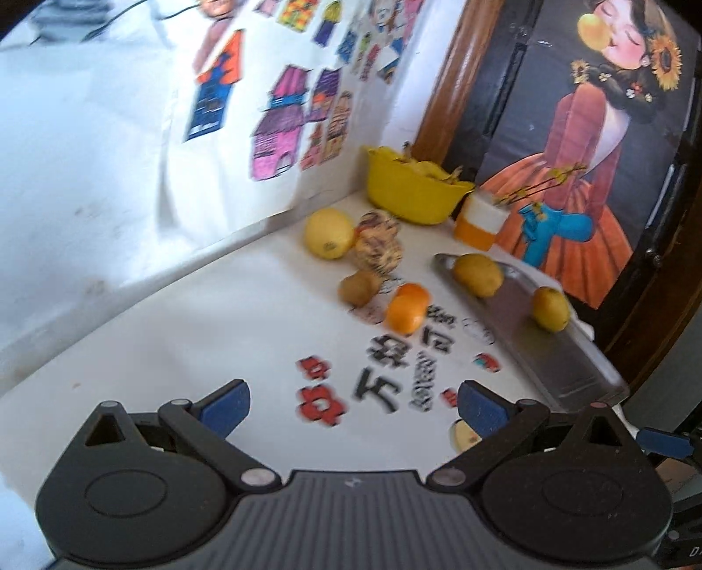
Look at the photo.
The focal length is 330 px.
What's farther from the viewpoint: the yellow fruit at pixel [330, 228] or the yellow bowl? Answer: The yellow bowl, I'd say.
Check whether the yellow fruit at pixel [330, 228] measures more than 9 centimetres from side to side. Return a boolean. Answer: False
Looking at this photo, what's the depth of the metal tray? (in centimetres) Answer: Looks like 33.5 centimetres.
